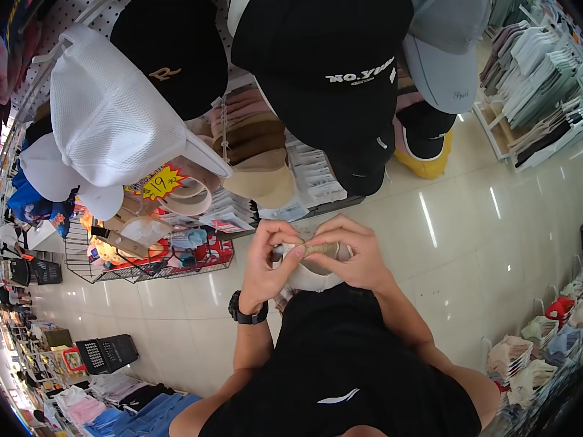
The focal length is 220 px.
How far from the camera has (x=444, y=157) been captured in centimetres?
118.5

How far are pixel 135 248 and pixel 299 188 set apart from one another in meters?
0.655

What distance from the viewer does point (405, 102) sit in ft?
1.398

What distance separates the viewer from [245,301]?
34.4 cm

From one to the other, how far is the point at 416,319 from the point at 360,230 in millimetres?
227

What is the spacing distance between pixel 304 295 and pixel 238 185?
34.7 centimetres

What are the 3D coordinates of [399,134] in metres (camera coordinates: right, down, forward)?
(0.289, -0.219, 0.515)

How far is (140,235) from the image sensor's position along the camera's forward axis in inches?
22.69

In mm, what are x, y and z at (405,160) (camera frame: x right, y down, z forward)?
(698, -346, 1209)

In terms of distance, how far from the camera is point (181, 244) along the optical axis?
0.869m

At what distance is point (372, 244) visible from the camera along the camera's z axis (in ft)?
1.023

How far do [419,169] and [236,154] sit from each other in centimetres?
126.9

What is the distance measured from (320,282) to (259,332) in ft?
0.499

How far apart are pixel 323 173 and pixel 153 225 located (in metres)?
0.591

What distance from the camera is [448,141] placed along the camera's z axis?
1049 mm

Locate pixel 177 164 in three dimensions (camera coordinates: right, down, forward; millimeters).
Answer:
(-263, -122, 457)

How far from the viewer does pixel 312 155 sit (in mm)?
777

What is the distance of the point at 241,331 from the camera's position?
0.366 m
